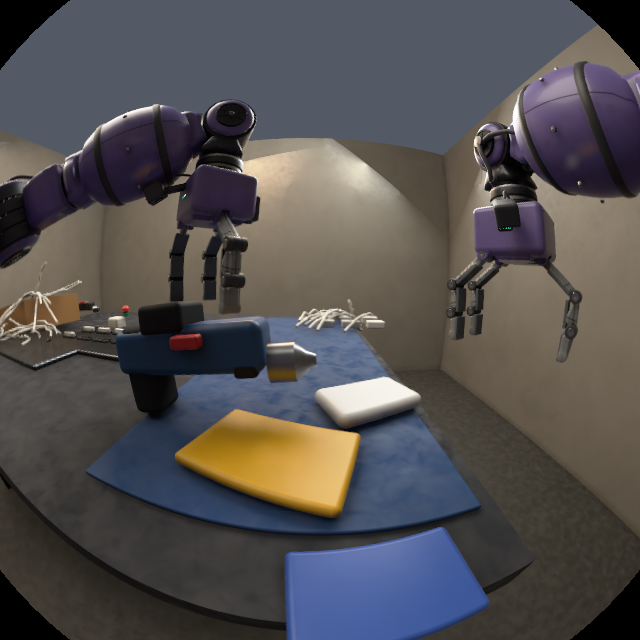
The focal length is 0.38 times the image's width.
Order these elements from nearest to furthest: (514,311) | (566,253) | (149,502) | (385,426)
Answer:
(149,502)
(385,426)
(566,253)
(514,311)

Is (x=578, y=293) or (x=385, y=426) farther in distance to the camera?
(x=385, y=426)

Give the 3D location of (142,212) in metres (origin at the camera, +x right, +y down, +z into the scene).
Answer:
(-2.209, -1.338, 2.280)

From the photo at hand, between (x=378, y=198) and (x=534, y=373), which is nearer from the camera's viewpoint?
(x=534, y=373)

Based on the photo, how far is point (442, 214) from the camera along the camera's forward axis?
2.345 metres

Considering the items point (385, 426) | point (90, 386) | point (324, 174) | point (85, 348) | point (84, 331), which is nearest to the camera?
point (385, 426)

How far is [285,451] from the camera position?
23.1cm

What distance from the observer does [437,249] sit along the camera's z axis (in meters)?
2.408

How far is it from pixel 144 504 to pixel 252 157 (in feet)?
9.603

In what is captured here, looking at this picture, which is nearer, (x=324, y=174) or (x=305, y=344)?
(x=305, y=344)

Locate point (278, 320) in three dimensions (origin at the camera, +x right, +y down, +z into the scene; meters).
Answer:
(-0.202, 0.002, 1.181)

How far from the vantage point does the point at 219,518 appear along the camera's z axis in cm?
14.6

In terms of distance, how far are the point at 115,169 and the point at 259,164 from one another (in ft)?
8.599

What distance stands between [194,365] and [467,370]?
95.75 inches

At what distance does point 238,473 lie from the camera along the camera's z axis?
18.9cm

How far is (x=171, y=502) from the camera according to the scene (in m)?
0.149

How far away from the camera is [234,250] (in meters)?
0.218

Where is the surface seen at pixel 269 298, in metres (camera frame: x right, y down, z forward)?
(-0.519, -0.221, 2.475)

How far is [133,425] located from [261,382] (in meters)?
0.249

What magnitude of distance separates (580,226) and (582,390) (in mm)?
923

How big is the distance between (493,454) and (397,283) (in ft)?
6.100

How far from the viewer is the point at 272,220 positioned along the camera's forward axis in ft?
7.706

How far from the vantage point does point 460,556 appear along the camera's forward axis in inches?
3.82
